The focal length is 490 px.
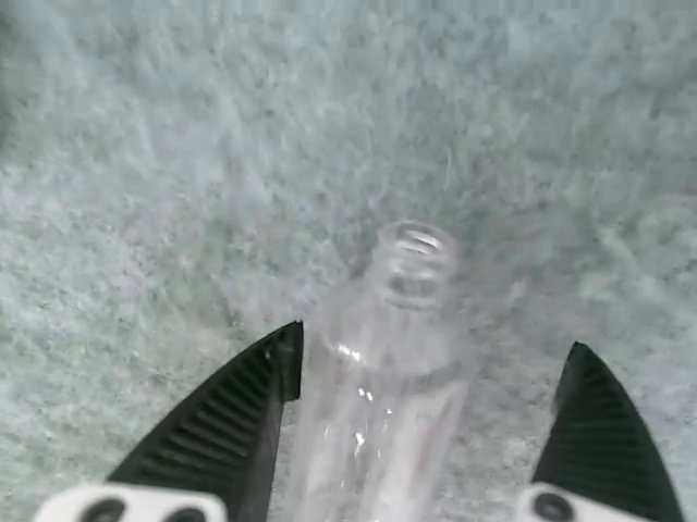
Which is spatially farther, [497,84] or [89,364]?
[89,364]

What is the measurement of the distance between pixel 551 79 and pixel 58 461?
210 millimetres

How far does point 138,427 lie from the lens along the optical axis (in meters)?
0.175

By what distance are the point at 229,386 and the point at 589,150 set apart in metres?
0.102

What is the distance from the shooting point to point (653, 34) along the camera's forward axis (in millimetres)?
110

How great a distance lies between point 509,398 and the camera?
0.157m

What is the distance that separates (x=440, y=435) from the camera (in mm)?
165

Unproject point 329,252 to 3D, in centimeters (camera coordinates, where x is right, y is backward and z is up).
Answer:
(-0.8, -13.9, 0.3)

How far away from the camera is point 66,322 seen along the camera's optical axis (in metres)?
0.157

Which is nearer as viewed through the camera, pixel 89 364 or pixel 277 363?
pixel 277 363

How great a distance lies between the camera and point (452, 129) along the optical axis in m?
0.122

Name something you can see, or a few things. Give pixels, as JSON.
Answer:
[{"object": "clear uncapped bottle", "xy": [395, 365]}]

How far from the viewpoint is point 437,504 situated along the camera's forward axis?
18.2 centimetres

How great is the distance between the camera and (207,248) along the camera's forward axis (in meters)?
0.141

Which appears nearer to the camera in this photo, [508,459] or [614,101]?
[614,101]

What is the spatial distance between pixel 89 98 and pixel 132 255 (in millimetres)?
44

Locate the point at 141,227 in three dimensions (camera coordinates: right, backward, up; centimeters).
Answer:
(-6.1, -14.0, 1.0)

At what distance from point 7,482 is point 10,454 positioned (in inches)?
0.72
